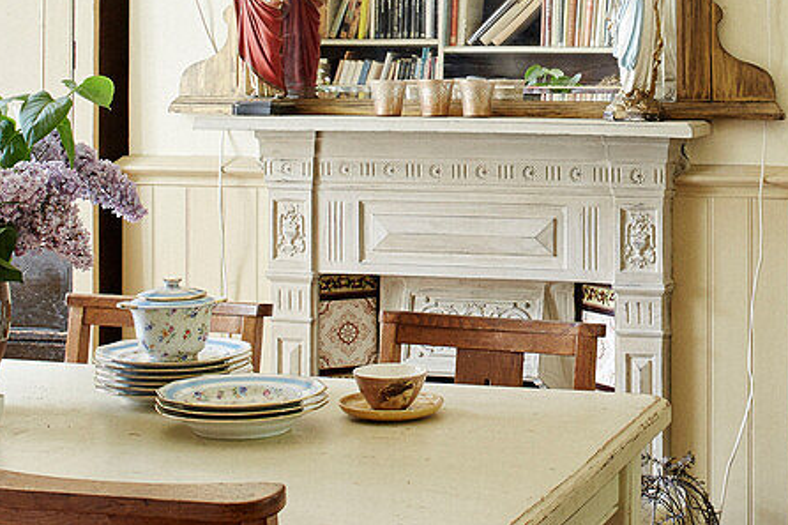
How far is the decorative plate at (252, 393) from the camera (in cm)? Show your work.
Endpoints: (156, 395), (326, 395)
True size ≈ 24.6 cm
Size in pixels = 326 − 156 = 170 px
Focal length ≈ 1580 px
Depth = focal length × true size / size in pixels = 1580 × 24.6 / 170 = 228.6 cm
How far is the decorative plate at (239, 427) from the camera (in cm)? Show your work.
Endpoints: (170, 423), (296, 422)
True size ≈ 17.4 cm
Size in pixels = √((296 − 170)² + (423 − 422)²) = 126 px
Depth = focal length × true size / size in pixels = 1580 × 17.4 / 126 = 218.2 cm
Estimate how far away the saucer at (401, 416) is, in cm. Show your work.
Endpoints: (339, 407), (444, 404)
True size ≈ 15.3 cm
Size in pixels = √((444 − 339)² + (407 − 404)²) = 105 px
Depth = focal length × true size / size in pixels = 1580 × 15.3 / 105 = 230.2 cm
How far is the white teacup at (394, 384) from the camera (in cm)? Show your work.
Endpoints: (353, 377), (426, 377)
True size ≈ 10.7 cm
Size in pixels = 426 − 353 = 73 px
Depth = focal length × true size / size in pixels = 1580 × 10.7 / 73 = 231.6 cm
